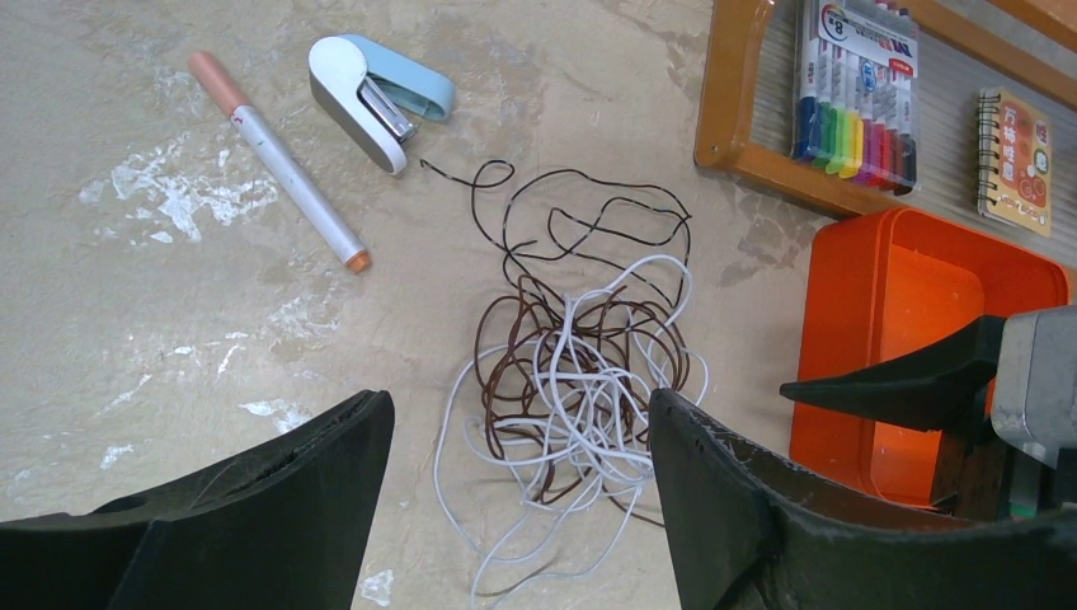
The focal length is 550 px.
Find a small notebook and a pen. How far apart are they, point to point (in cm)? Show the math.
Small notebook: pixel (1015, 126), depth: about 43.0 cm
Pen: pixel (203, 64), depth: about 25.3 cm
Difference across the image: about 53.5 cm
Depth difference = 43.0 - 25.3 = 17.7 cm
Distance = sqrt(difference across the image^2 + depth difference^2) = sqrt(53.5^2 + 17.7^2) = 56.4 cm
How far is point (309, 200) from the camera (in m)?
0.263
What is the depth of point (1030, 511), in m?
0.181
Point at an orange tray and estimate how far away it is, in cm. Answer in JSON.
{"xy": [913, 273], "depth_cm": 41.7}
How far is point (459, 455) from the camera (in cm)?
29.0
